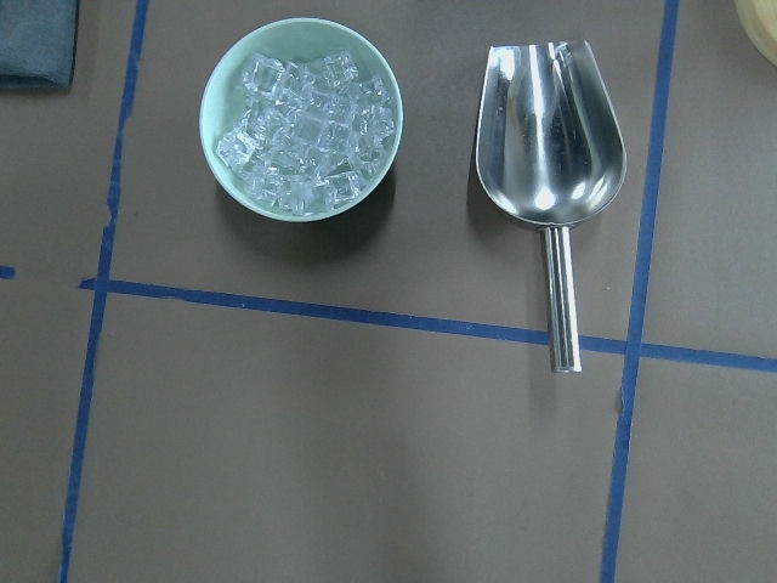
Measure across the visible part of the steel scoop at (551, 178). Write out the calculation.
Physical size: about 23.3 cm
Edge pixels: (541, 44), (566, 372)
Apparent size = sqrt((566 - 541)^2 + (372 - 44)^2) = 329 px
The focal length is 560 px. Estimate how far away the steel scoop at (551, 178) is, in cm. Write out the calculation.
Distance = focal length * physical size / apparent size = 560 * 23.3 / 329 = 39.7 cm
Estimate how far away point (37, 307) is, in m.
0.437
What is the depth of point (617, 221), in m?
0.406
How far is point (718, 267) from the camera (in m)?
0.400
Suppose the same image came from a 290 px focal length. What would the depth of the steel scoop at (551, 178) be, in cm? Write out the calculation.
Distance = focal length * physical size / apparent size = 290 * 23.3 / 329 = 20.5 cm
